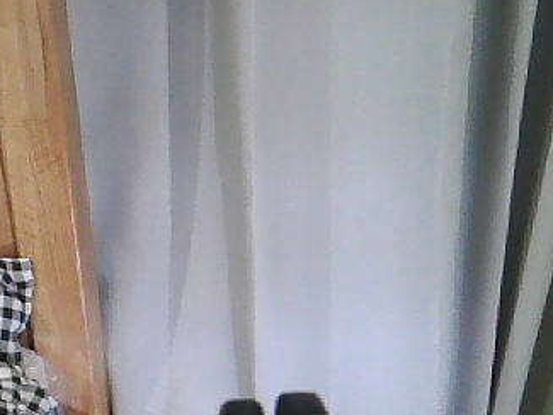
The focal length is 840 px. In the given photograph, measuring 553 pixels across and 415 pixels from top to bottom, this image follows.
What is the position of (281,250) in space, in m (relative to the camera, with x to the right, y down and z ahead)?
(0.006, 0.047, 0.906)

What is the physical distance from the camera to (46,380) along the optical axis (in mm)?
865

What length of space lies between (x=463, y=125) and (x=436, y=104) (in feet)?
0.124

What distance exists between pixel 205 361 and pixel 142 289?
11.2 centimetres

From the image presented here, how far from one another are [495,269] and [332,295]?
0.784ft

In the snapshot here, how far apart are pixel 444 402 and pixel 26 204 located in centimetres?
53.8

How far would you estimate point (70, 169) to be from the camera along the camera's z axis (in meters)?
0.802

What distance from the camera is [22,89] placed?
0.761 metres

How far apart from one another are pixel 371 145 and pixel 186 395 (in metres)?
0.365

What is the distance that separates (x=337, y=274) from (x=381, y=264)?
0.167 ft

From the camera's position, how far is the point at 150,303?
965mm

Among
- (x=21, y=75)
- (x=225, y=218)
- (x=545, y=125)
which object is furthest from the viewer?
(x=545, y=125)

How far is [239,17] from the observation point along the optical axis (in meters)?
0.804

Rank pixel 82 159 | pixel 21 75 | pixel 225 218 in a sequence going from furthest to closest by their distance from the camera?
pixel 225 218 → pixel 82 159 → pixel 21 75

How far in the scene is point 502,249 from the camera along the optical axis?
105.3 centimetres

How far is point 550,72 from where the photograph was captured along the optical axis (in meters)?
0.993

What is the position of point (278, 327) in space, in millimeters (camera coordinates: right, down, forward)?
(2, 134, 932)

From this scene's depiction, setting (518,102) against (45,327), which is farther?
(518,102)

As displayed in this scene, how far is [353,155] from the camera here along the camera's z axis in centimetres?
90.5

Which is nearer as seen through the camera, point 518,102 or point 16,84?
point 16,84

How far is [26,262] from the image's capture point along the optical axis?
0.836 meters

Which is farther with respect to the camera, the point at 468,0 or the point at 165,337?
the point at 165,337

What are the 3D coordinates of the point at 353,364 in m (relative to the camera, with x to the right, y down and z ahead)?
(0.090, 0.186, 0.986)
